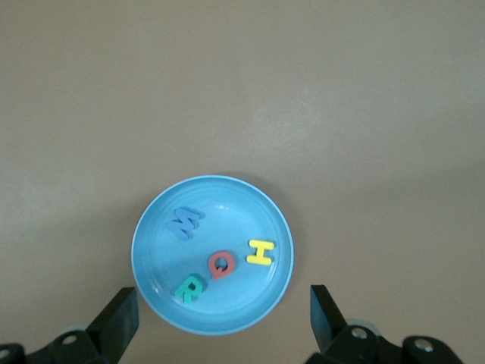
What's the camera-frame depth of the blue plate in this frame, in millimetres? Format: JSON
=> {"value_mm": 374}
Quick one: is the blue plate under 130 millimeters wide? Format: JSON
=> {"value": false}
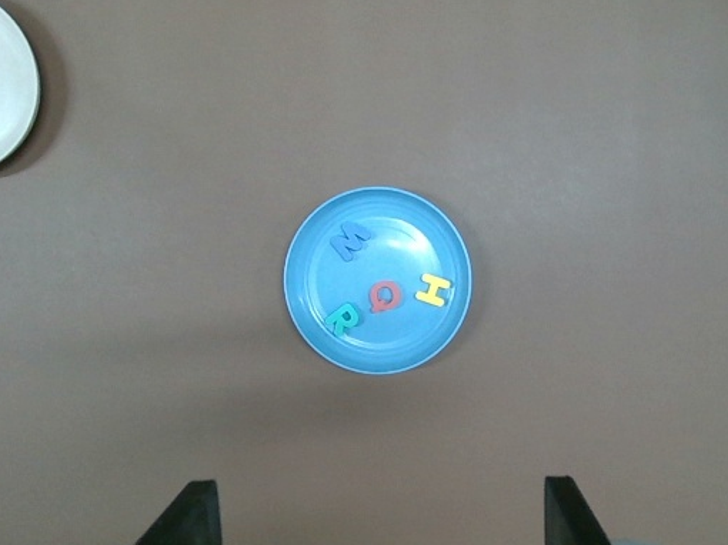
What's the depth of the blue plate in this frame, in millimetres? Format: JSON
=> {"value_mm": 598}
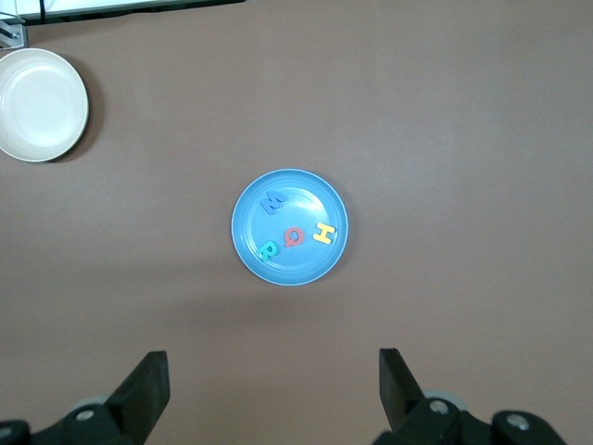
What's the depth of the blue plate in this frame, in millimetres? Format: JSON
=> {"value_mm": 625}
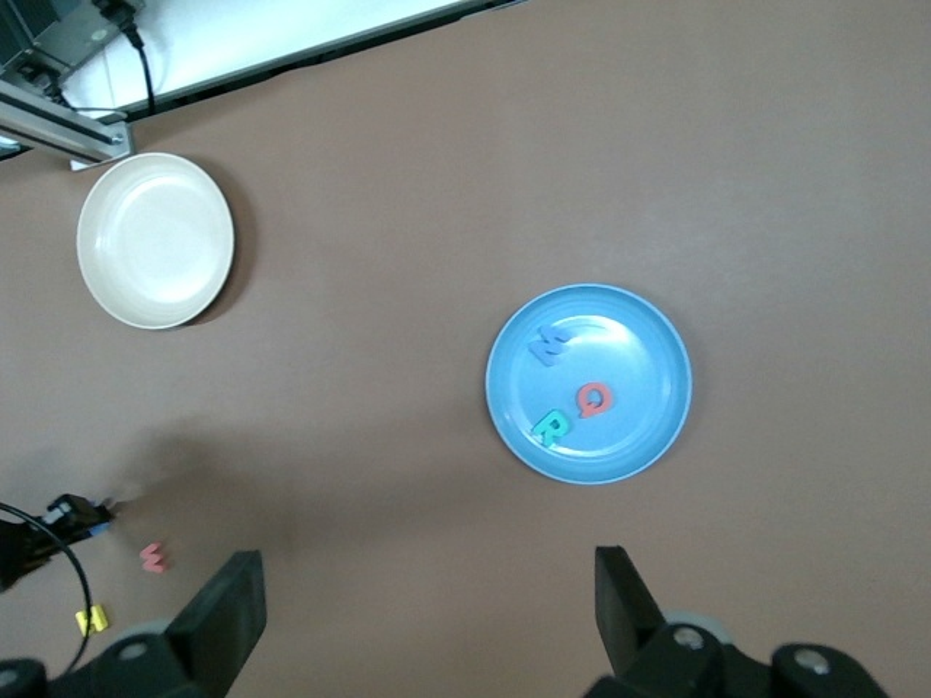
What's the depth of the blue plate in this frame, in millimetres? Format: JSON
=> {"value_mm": 570}
